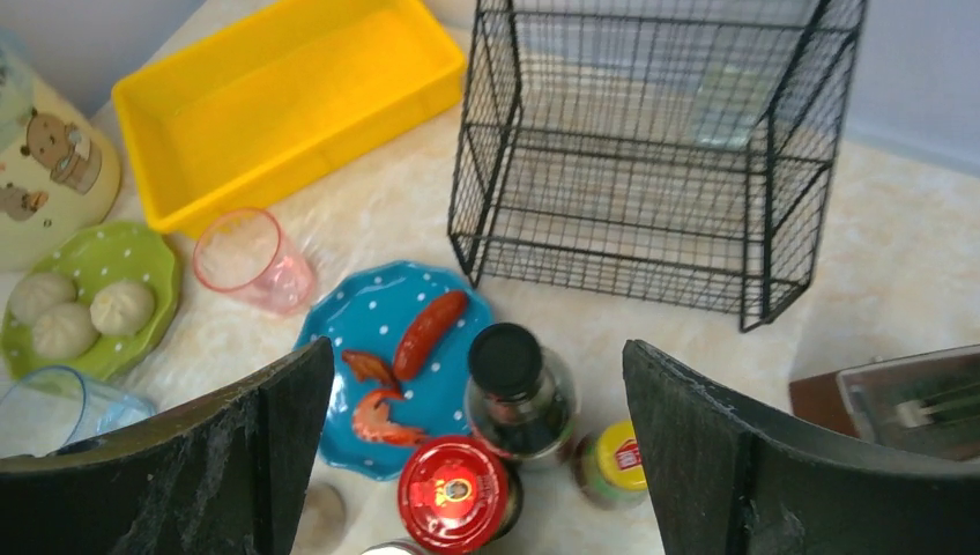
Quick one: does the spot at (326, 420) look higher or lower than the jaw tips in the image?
lower
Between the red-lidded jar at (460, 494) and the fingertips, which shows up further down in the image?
the red-lidded jar at (460, 494)
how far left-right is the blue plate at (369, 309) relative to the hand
left 11.3 cm
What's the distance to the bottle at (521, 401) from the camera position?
21.4 cm
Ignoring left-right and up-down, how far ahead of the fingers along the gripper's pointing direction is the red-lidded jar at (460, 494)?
1.2 cm
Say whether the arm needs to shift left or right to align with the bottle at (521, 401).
right
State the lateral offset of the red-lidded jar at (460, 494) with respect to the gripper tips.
left 1.3 cm
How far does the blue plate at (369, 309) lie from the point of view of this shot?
48.6 cm
